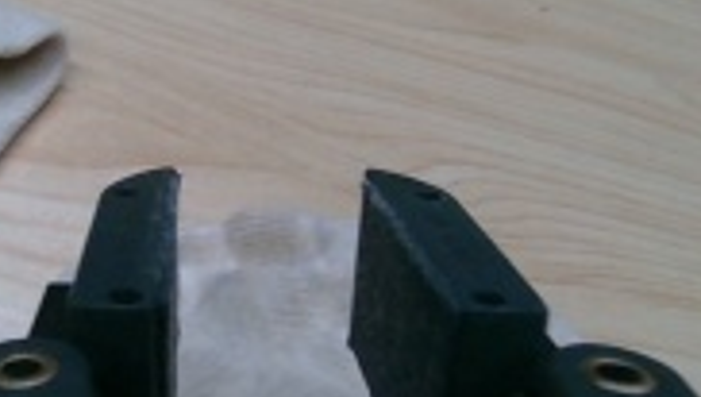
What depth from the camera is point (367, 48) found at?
10.30 inches

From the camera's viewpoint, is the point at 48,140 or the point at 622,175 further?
the point at 622,175

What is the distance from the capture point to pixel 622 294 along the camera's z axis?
0.212 metres

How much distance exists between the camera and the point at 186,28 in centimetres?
25.0

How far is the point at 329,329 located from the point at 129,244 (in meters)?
0.102

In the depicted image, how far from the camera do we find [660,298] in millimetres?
214

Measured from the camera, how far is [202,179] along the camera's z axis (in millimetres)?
206

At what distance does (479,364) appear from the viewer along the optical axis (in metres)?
0.077

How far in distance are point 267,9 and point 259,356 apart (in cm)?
13.0

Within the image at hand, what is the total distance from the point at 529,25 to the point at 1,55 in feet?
0.561

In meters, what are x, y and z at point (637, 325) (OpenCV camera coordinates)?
(0.064, 0.029, 0.206)

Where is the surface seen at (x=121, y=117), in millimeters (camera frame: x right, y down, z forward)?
(-61, -21, 215)

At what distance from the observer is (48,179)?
0.195m

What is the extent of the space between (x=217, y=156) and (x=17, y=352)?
14.7cm

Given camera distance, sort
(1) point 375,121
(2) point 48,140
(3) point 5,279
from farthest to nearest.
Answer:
(1) point 375,121
(2) point 48,140
(3) point 5,279

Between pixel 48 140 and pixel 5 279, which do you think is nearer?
pixel 5 279

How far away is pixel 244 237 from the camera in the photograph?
0.639 feet

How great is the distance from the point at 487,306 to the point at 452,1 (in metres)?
0.228

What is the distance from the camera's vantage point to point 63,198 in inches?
7.55

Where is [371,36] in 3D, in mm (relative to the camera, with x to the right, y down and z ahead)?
(6, -50, 266)

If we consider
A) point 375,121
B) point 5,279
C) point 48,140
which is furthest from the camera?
point 375,121

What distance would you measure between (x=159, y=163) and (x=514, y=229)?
0.090m
